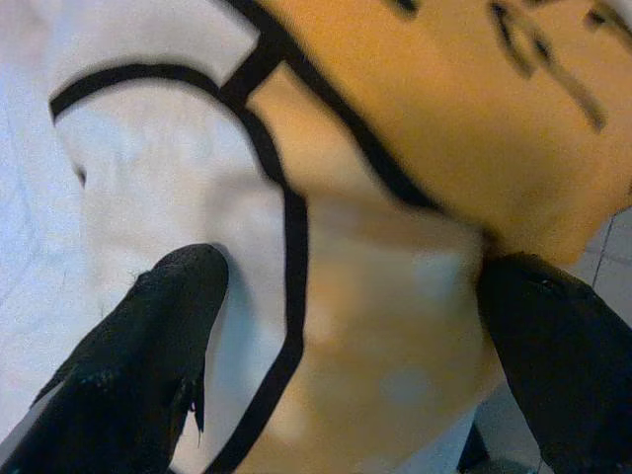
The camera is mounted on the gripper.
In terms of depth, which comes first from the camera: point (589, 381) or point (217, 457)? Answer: point (589, 381)
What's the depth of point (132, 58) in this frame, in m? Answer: 0.102 m
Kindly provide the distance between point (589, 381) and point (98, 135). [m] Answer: 0.129 m
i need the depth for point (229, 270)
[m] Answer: 0.106 m
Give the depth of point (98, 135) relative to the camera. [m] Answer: 0.115 m
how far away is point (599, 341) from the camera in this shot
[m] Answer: 0.064 m
